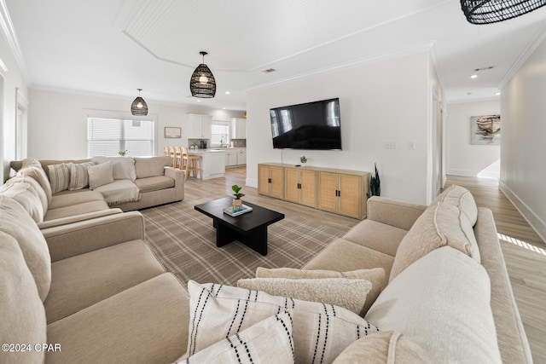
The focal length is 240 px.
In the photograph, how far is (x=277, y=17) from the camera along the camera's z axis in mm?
2613

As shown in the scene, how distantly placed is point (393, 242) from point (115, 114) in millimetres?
8022

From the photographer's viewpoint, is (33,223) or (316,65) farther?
(316,65)

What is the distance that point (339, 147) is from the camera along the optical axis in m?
4.19

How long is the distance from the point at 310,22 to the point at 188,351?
3.16m

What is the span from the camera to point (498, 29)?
290 centimetres

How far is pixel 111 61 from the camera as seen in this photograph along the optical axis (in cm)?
405

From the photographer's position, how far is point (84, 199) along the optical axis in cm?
311

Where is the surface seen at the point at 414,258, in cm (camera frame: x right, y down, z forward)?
(56, 31, 95)

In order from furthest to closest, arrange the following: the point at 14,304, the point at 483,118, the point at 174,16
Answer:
1. the point at 483,118
2. the point at 174,16
3. the point at 14,304

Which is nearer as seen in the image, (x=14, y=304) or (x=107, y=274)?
(x=14, y=304)

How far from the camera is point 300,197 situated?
14.8 feet

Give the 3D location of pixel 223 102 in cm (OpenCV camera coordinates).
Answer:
(-170, -275, 828)

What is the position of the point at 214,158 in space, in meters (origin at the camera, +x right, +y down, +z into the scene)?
(-1.84, -0.75, 7.54)

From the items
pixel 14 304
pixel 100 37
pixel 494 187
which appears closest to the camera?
pixel 14 304

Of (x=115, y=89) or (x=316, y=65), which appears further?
(x=115, y=89)

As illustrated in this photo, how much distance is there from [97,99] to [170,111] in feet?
6.56

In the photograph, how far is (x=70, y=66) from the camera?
4336 millimetres

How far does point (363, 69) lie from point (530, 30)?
1.94 metres

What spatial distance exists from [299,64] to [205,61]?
1.60 metres

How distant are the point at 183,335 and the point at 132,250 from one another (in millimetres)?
910

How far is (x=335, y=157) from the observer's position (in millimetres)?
4422

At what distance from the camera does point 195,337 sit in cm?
60
